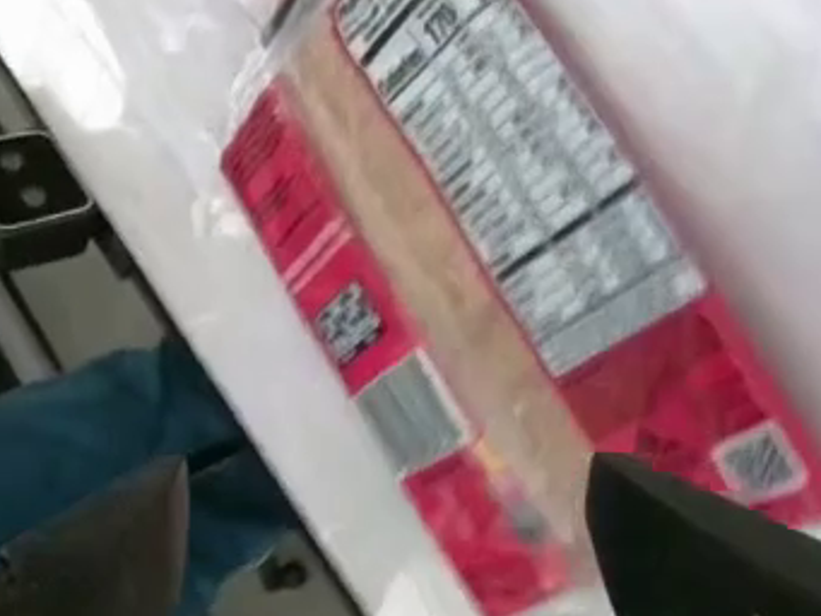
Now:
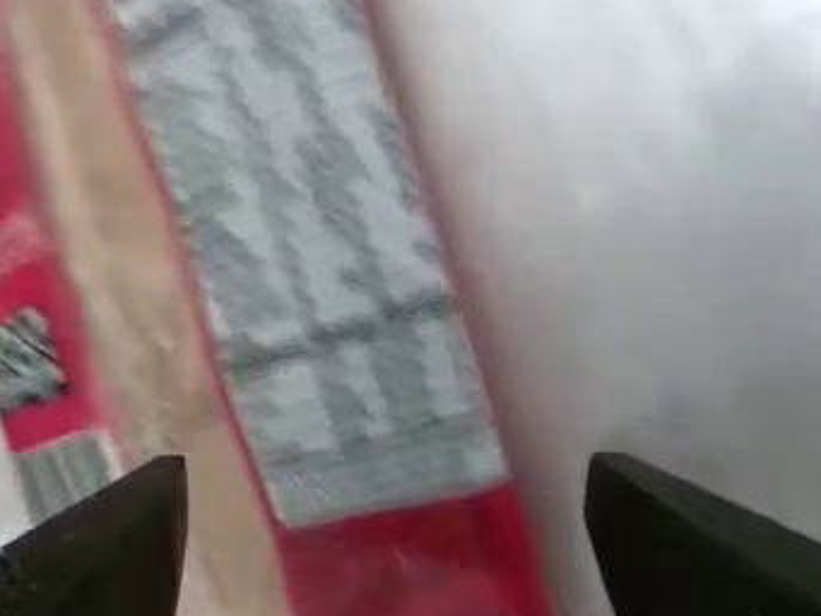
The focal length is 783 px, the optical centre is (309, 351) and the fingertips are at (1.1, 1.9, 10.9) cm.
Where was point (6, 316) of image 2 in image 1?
[336, 296]
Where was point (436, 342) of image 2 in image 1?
[635, 211]
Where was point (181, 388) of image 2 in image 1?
[469, 302]
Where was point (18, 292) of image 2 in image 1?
[337, 275]
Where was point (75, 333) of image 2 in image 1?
[384, 288]
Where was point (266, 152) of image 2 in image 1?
[492, 130]
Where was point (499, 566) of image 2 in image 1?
[719, 351]
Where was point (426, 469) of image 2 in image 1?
[649, 300]
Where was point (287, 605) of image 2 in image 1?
[575, 430]
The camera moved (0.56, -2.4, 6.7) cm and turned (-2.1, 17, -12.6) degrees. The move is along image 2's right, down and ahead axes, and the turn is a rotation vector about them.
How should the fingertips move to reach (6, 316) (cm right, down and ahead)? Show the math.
Match in image 1: (336, 296)
Lens distortion: small
Corrected for the turn = (336, 296) rotated by (2.1, -17, 12.6) degrees = (116, 246)
Parallax in x = 116 - 6 = 110 px
Pixels from centre = 116 - 309 = -193 px
Depth = (focal length * move right - pixels from centre * move ahead) / parallax = (783 * 0.56 - (-193) * 6.7) / 110 = (438.48 - (-1293.1)) / 110 = 1731.58 / 110 = 15.7 cm
Right of the camera = (x - centre x) * depth / focal length = (6 - 309) * 15.7 / 783 = -6.1 cm
Down from the camera = (y - centre y) * depth / focal length = (316 - 351) * 15.7 / 783 = -0.7 cm
From the fingertips = (right, down, depth) - fingertips = (-6.1, -0.7, 15.7) - (1.1, 1.9, 10.9) = (-7.2, -2.6, 4.8) cm
Is that point where the fingertips would close? no
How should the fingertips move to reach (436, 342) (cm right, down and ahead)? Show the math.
Match in image 1: (635, 211)
Lens distortion: small
Corrected for the turn = (635, 211) rotated by (2.1, -17, 12.6) degrees = (412, 238)
Parallax in y = 238 - 342 = -104 px
Pixels from centre = 238 - 351 = -113 px
Depth = (focal length * move down - pixels from centre * move ahead) / parallax = (783 * (-2.4) - (-113) * 6.7) / (-104) = (-1879.2 - (-757.1)) / (-104) = -1122.1 / (-104) = 10.8 cm
Right of the camera = (x - centre x) * depth / focal length = (436 - 309) * 10.8 / 783 = 1.8 cm
Down from the camera = (y - centre y) * depth / focal length = (342 - 351) * 10.8 / 783 = -0.1 cm
From the fingertips = (right, down, depth) - fingertips = (1.8, -0.1, 10.8) - (1.1, 1.9, 10.9) = (0.7, -2.0, -0.1) cm
Is that point where the fingertips would close? no
